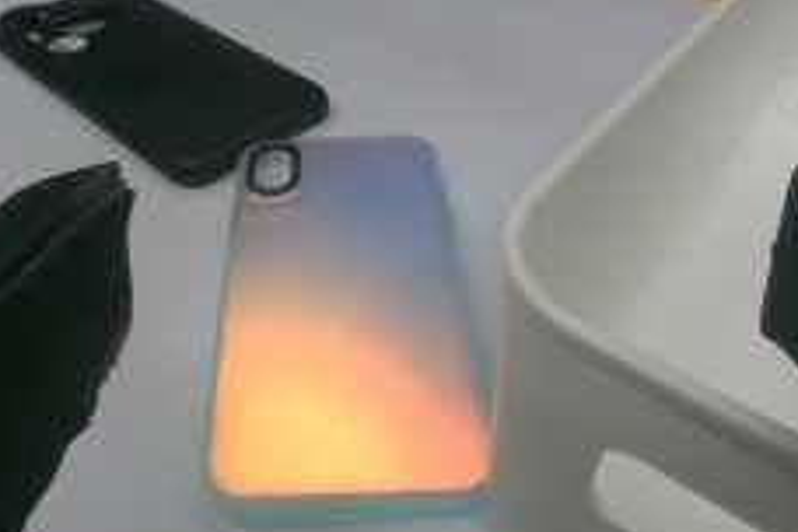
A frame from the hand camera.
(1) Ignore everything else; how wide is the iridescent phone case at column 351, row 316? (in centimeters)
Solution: Somewhere near 7.3 cm.
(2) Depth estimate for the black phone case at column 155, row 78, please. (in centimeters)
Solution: Depth: 32.3 cm.
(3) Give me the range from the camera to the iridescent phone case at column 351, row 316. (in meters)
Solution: 0.230 m from the camera.
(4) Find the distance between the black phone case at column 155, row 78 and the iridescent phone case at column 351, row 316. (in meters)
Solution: They're about 0.150 m apart.
